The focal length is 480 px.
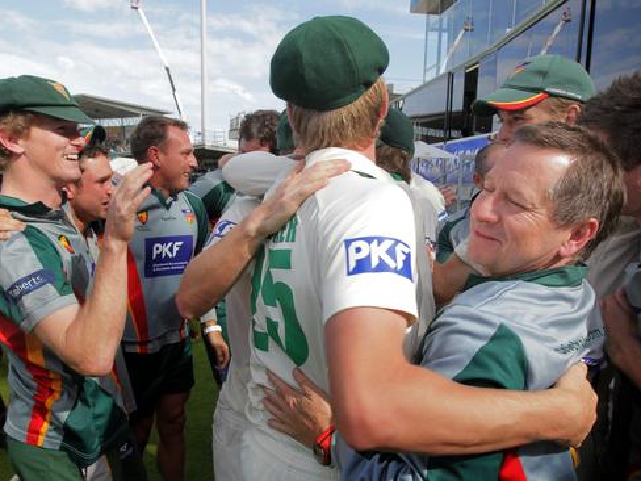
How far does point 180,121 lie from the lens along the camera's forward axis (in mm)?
3540

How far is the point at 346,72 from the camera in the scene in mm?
1065

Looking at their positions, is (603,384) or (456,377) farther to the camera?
(603,384)

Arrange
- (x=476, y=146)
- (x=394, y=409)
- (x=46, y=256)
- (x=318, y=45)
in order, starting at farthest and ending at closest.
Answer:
1. (x=476, y=146)
2. (x=46, y=256)
3. (x=318, y=45)
4. (x=394, y=409)

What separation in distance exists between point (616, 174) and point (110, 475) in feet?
7.50

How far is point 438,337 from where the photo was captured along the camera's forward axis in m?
0.92

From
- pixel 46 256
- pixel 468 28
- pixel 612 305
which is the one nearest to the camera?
pixel 612 305

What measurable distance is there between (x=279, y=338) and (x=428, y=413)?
1.61 ft

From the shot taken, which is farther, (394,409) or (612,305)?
(612,305)

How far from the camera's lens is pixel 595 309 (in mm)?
1247

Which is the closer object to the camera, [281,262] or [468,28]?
[281,262]

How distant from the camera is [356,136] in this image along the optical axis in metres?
1.17

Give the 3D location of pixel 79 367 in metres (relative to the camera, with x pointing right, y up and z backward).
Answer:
(-0.80, -0.42, -1.65)

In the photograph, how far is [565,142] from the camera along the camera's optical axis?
101 centimetres

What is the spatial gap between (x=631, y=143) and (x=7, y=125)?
2.23 metres

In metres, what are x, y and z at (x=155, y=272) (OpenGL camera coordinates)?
(-1.01, -0.20, -3.03)

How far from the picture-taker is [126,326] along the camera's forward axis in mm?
2933

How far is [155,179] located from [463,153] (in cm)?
512

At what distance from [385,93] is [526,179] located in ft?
1.32

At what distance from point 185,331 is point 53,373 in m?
1.30

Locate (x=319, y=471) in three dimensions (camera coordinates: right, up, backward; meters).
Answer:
(0.00, -0.58, -1.20)

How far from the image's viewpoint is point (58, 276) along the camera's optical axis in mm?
1781

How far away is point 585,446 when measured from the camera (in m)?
1.28
